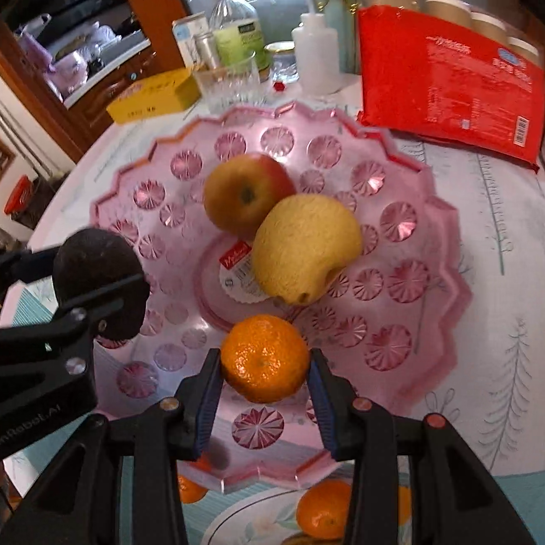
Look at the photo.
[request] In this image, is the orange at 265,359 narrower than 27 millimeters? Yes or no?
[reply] no
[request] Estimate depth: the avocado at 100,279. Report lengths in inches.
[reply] approx. 4.3 inches
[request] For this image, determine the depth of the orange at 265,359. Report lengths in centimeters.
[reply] approx. 10.5 centimeters
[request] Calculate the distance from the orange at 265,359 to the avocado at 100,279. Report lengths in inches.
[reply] approx. 3.5 inches
